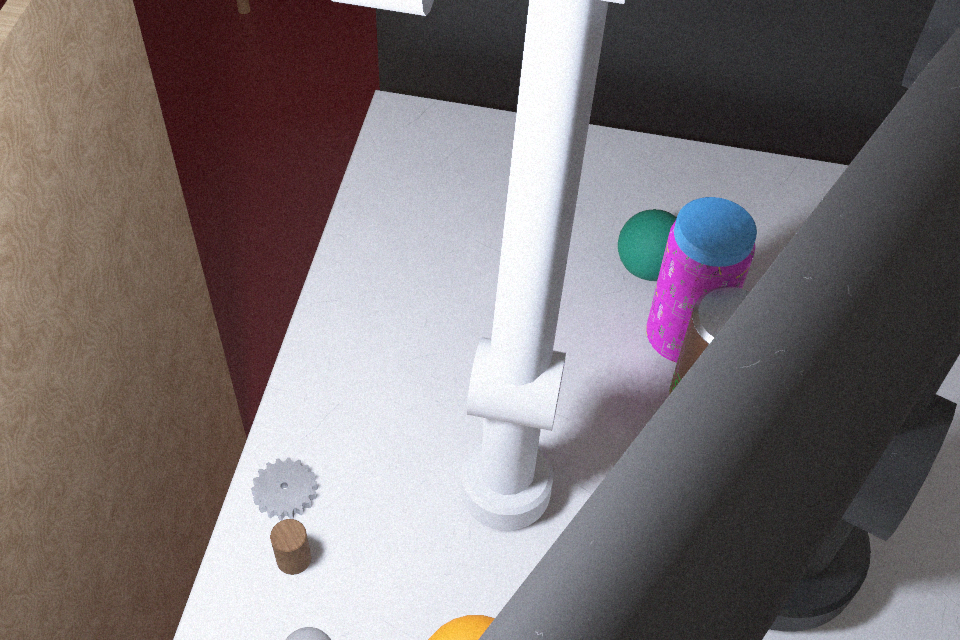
Judging from the image, how far is the gear @ (288, 497) from the spot at pixel (673, 298)? Round it.

In the real scene, the gear @ (288, 497) and the spot at pixel (673, 298) are separated by 0.36 m, point to point.

How much distance separates the camera from the cylinder @ (290, 546)? Round it.

The cylinder @ (290, 546) sits 0.86 m from the camera.

Which lies at the greater depth: the ball @ (645, 242) or the spot at pixel (852, 542)?

In terms of distance to the camera, between the ball @ (645, 242) and the spot at pixel (852, 542) the larger belongs to the ball @ (645, 242).

what is the distance from camera to the spot at pixel (202, 515) minus the distance to the jar @ (698, 266)
Round it.

From the camera, the spot at pixel (202, 515) is more distant than the jar @ (698, 266) by 0.85 m.

How far is the cylinder @ (290, 546) away from the ball @ (645, 242)? Round it.

As the crow flies, the cylinder @ (290, 546) to the ball @ (645, 242) is 0.42 m.

Depth of the gear @ (288, 497) from the viewer? Round it.

The camera is separated from the gear @ (288, 497) by 0.93 m.

